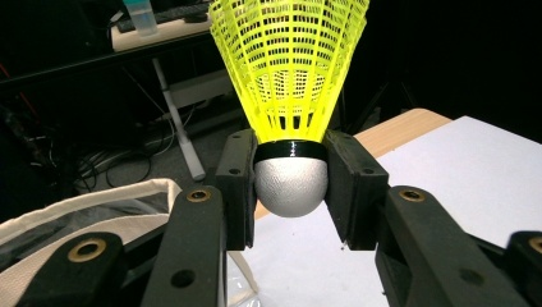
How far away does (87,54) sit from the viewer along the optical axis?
127.1 cm

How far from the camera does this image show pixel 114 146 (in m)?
1.643

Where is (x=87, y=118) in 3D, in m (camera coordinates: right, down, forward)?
(-1.011, -0.194, 1.517)

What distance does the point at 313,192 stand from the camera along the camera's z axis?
90mm

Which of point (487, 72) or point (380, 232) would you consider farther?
point (487, 72)

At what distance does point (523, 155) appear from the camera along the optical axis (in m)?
0.441

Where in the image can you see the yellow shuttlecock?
[290, 96]

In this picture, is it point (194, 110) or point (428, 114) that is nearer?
point (428, 114)

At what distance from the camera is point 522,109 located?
91.1cm

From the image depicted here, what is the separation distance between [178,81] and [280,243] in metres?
1.414

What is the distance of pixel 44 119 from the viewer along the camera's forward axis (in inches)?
59.39

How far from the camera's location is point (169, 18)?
3.741ft

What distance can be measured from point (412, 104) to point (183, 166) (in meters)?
1.259

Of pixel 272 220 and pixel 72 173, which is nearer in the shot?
pixel 272 220

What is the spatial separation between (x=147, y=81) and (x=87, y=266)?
176.8cm

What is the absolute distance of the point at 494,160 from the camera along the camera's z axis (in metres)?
0.438

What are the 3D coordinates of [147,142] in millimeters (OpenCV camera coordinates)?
(-788, -70, 1766)

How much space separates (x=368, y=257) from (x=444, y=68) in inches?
45.03
